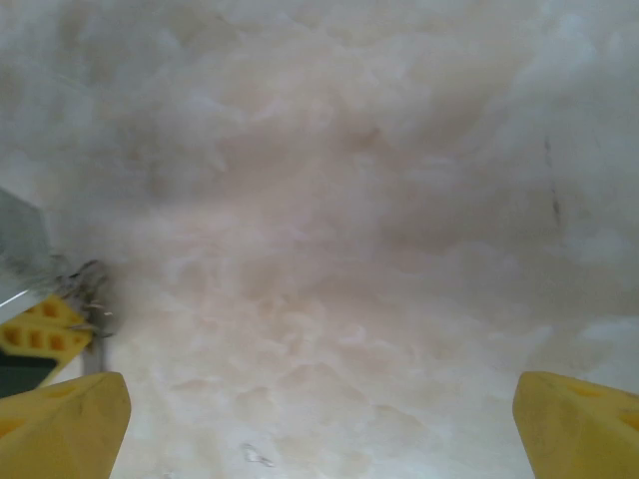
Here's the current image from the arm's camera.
**Question:** For this image, determine the depth of the surface at (x=587, y=170).
**Answer:** Roughly 13.9 cm.

**Question:** Can you tell me whether the surface at (x=145, y=32) or the surface at (x=481, y=409) is closer to the camera?
**Answer:** The surface at (x=481, y=409) is the nearer one.

**Question:** Distance, the surface at (x=310, y=248) to the surface at (x=19, y=262)?
**Answer:** Roughly 10.9 cm.

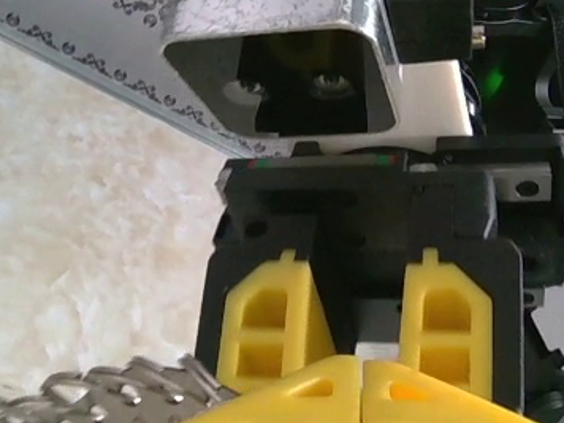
**Question:** For this image, determine the depth of the surface at (x=162, y=354).
**Answer:** Roughly 46.9 cm.

**Question:** Can you tell me whether the surface at (x=103, y=323) or the surface at (x=558, y=165) is closer to the camera?
**Answer:** The surface at (x=558, y=165) is the nearer one.

**Question:** Distance, the surface at (x=241, y=21) to the surface at (x=558, y=165)?
**Answer:** Roughly 9.2 cm.

